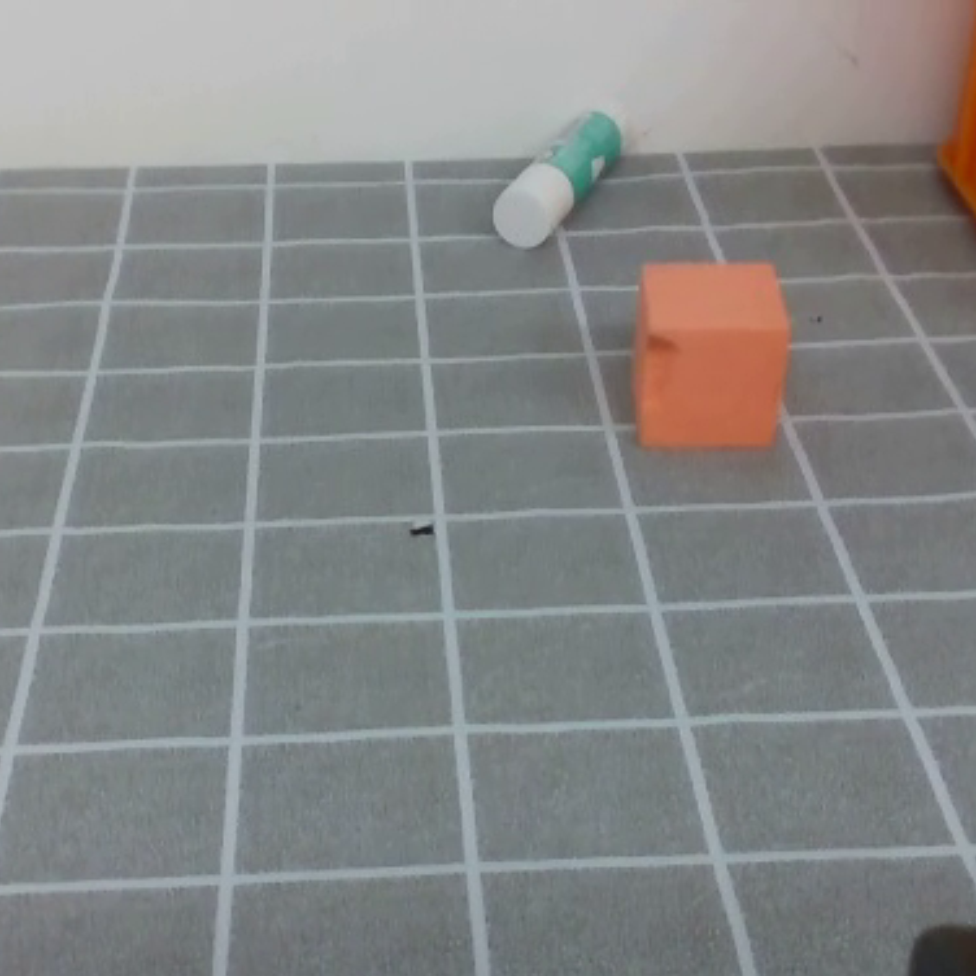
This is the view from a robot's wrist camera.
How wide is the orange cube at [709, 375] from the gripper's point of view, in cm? The true width of the orange cube at [709, 375] is 4 centimetres.
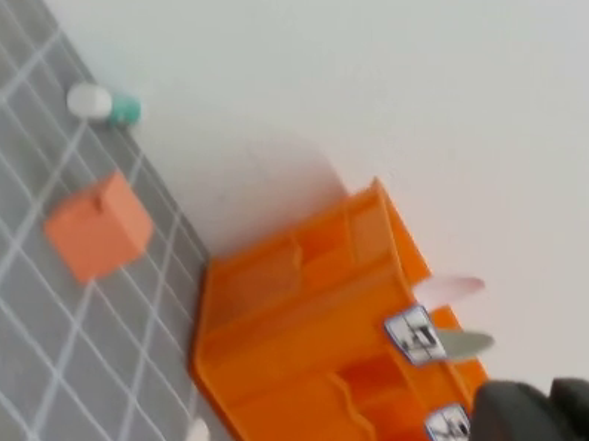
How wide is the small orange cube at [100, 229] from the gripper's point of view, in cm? The true width of the small orange cube at [100, 229] is 5 centimetres.
